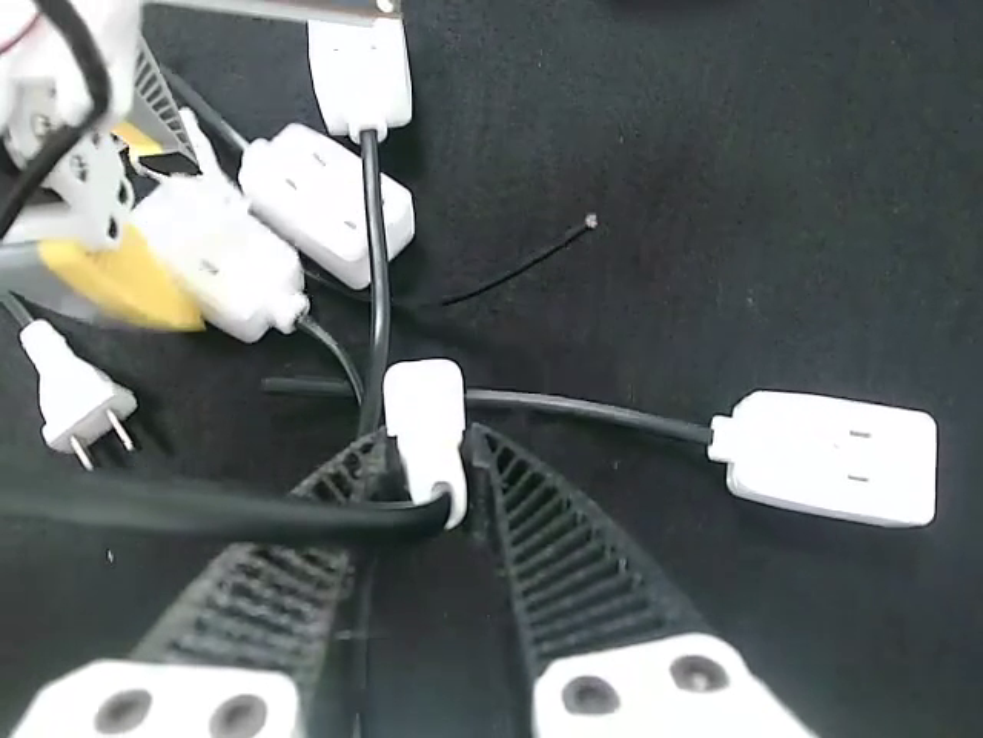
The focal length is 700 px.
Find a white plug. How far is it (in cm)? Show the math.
Pixel: (817, 454)
Edge pixels: (713, 438), (934, 474)
Size in the image = √((934 − 713)² + (474 − 438)²) = 224 px
Real size ≈ 5.8 cm
Distance = focal length × real size ÷ size in the image = 700 × 5.8 ÷ 224 = 18.1 cm
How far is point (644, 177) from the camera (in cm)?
22.4
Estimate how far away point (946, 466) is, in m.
0.198
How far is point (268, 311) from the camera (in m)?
0.199
